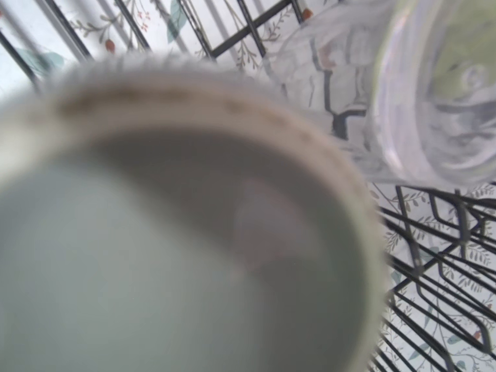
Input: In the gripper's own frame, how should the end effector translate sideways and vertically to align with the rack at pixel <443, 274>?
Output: Aligning the claw with the rack at pixel <443, 274> in the end effector's frame takes 23.9 cm to the right and 9.2 cm down.
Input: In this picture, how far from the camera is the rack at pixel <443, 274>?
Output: The camera is separated from the rack at pixel <443, 274> by 23.6 cm.
